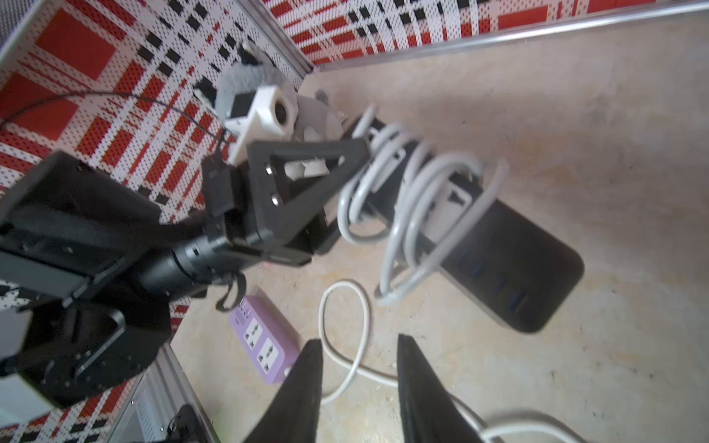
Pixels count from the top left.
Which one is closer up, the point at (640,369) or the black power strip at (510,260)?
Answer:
black power strip at (510,260)
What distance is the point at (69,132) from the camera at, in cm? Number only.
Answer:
42.9
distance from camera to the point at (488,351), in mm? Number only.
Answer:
260
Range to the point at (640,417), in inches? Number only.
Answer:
7.7
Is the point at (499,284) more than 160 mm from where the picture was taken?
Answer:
no
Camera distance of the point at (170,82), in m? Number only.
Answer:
0.514
